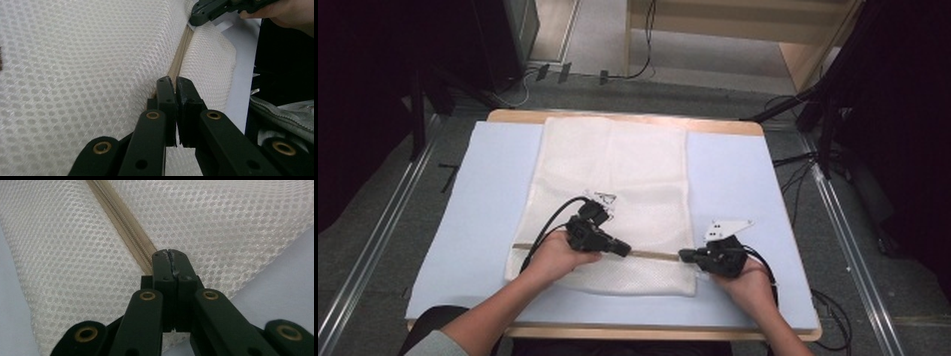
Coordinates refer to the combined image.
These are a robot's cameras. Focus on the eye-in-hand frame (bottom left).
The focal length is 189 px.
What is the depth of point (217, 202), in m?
0.109
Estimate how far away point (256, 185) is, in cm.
11.5
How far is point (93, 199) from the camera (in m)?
0.147
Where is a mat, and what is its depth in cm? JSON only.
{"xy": [293, 273], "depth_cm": 10.7}
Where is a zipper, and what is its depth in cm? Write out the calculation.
Position in the image: (116, 204)
Edge pixels: (109, 217), (126, 206)
Apparent span = √((126 - 109)² + (217 - 206)²) = 20 px
True span ≈ 1.4 cm
Depth = focal length · true span / apparent span = 189 · 1.4 / 20 = 13.2 cm
